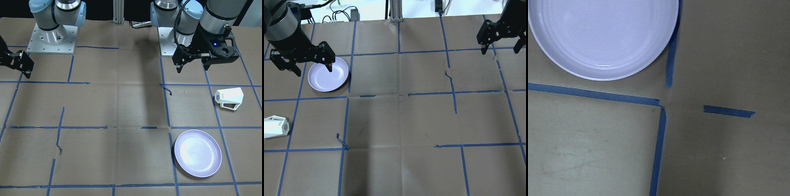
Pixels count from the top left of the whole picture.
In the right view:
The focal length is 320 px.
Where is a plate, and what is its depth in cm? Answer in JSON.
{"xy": [602, 22], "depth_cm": 44.1}
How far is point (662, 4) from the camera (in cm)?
43.2
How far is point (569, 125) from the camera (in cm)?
46.7
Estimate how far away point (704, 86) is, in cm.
45.7
